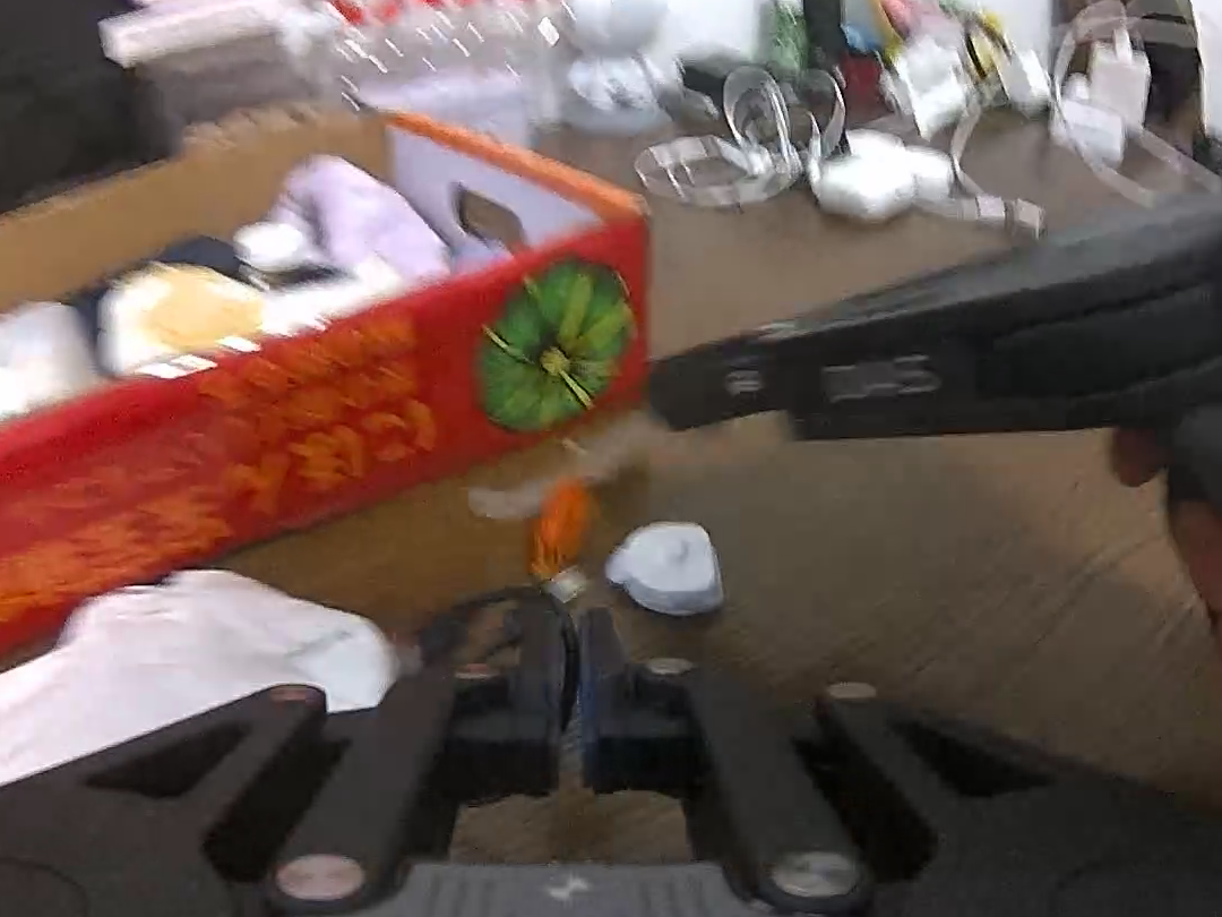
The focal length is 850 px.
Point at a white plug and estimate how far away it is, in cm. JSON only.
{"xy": [665, 570], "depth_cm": 22.0}
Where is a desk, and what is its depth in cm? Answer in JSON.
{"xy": [918, 574], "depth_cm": 22.3}
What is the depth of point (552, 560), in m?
0.232
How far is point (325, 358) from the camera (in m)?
0.221
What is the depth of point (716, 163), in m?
0.522
